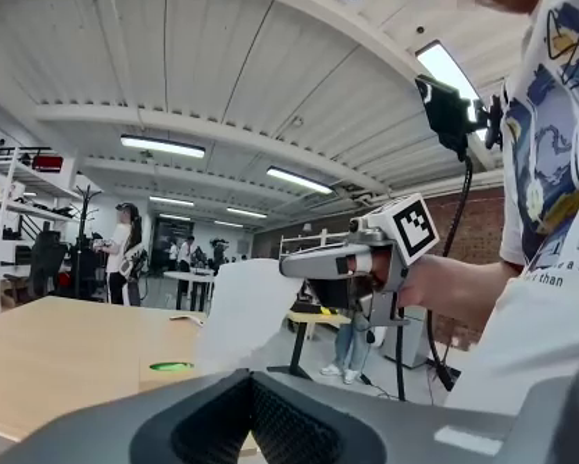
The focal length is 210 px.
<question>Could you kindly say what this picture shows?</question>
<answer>It shows a person using a hand-held gripper with a white, sheet-like item at its tip beside a wooden table in a busy, brightly lit workspace.</answer>
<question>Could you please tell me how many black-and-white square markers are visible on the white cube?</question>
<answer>One marker.</answer>
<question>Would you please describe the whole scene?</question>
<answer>A person in a patterned shirt and white apron holds a grey gripper device, topped with a white cube bearing a black-and-white marker, beside a light wooden table. A white sheet-like item hangs at the gripper's tip, and a small green round object is on the table. Behind them is a large workshop-like room with a white corrugated ceiling, bright strip lights, shelves, a brick wall and several other people.</answer>
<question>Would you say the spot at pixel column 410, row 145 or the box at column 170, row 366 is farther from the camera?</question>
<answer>the spot at pixel column 410, row 145</answer>
